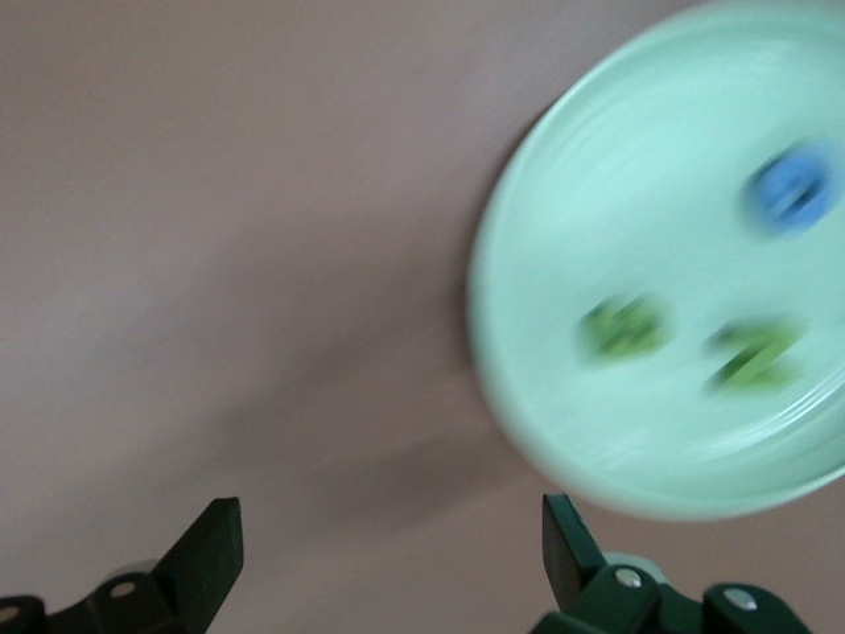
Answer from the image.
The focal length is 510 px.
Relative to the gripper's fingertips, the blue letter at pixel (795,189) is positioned 16.1 centimeters to the right, 10.7 centimeters up and 5.2 centimeters forward.
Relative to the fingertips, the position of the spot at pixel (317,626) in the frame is lower.
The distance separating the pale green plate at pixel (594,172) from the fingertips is 14.9 centimeters.
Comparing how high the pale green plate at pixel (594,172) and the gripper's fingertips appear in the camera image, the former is higher.
